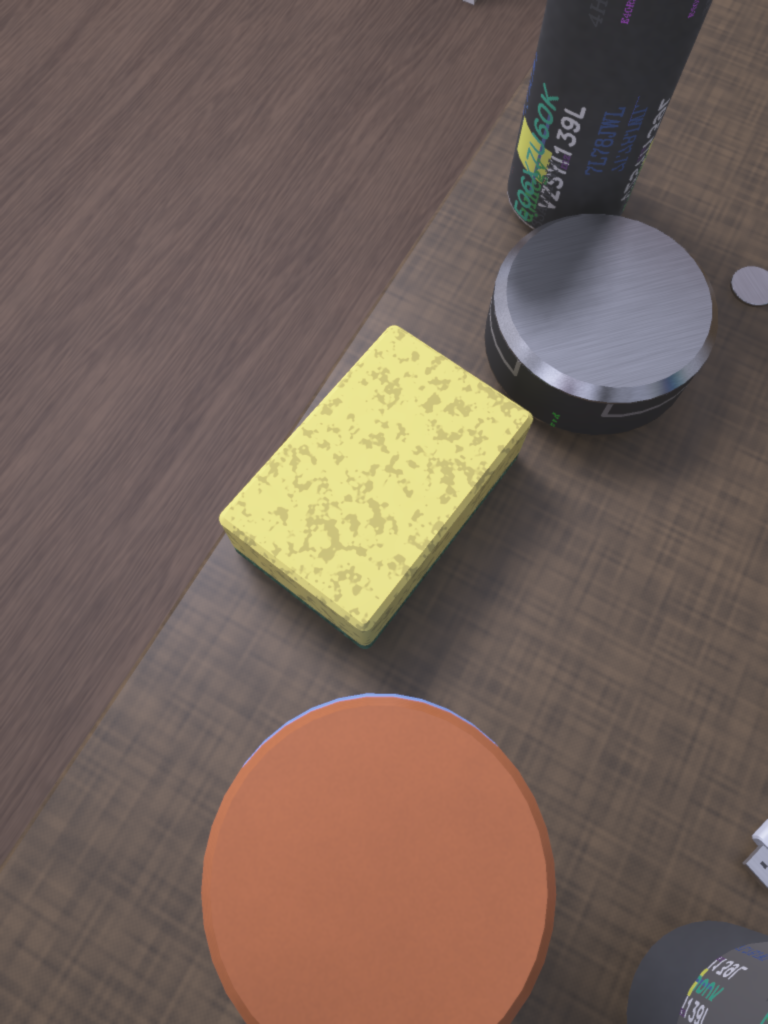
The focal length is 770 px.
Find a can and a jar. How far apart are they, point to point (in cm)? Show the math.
Can: pixel (599, 323), depth ≈ 28.5 cm
Jar: pixel (378, 872), depth ≈ 14.0 cm
Gap across the image ≈ 15.7 cm
Depth gap = 28.5 - 14.0 = 14.5 cm
Total distance = √(gap across the image² + depth gap²) = √(15.7² + 14.5²) = 21.4 cm
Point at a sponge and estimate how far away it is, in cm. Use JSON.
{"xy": [376, 484], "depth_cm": 26.3}
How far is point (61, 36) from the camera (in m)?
1.263
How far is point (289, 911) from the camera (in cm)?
13.8
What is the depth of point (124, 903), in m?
0.248
